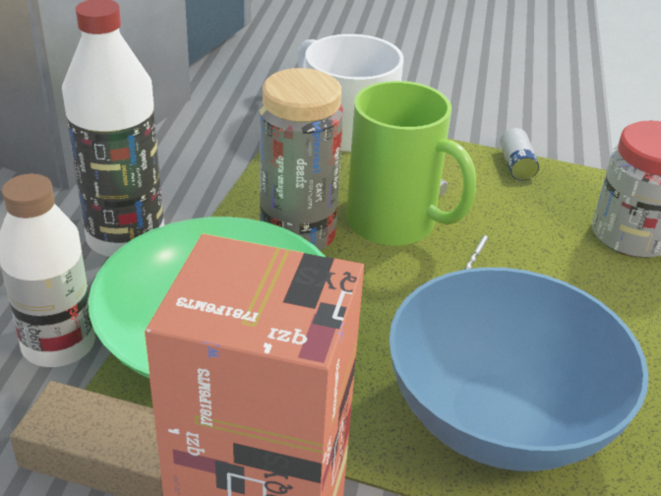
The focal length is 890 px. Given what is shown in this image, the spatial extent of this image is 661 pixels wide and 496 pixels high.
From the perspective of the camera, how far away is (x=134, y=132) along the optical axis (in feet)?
2.123

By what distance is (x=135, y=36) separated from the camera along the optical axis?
2.607ft

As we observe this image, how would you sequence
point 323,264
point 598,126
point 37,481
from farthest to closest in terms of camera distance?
point 598,126
point 37,481
point 323,264

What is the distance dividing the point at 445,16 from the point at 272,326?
81.5cm

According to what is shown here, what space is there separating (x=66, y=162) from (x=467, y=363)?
385mm

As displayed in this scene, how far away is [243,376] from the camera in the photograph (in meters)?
0.364

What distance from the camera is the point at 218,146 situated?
84.6cm

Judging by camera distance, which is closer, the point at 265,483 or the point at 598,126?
the point at 265,483

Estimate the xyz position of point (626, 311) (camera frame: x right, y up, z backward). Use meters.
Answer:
(0.225, -0.048, -0.684)

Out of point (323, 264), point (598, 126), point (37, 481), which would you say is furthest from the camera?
point (598, 126)

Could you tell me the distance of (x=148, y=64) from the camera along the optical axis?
826 mm

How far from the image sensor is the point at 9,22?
0.694 m

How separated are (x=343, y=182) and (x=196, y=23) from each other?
261mm

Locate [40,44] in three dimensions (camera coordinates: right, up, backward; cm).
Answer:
(-22.9, 16.0, -69.6)

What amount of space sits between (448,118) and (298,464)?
1.204 feet

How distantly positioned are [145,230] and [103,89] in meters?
0.128

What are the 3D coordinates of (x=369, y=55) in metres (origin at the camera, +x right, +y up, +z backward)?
(0.038, 0.189, -0.875)

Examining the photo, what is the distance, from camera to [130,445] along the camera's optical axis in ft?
1.731

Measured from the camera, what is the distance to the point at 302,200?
677 millimetres

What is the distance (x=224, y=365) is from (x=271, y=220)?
343 millimetres

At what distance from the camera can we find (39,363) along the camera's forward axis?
61.3cm
